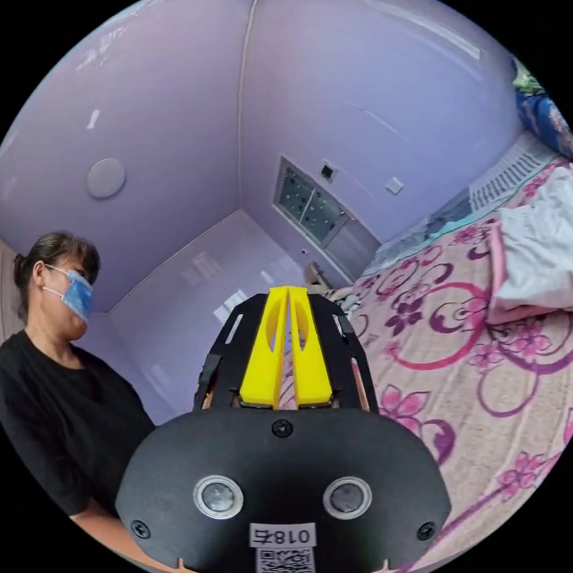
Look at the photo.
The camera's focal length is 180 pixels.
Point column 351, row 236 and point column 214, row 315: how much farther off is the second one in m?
0.91
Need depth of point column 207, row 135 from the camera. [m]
1.53
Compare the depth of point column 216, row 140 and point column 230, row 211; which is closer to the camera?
point column 216, row 140
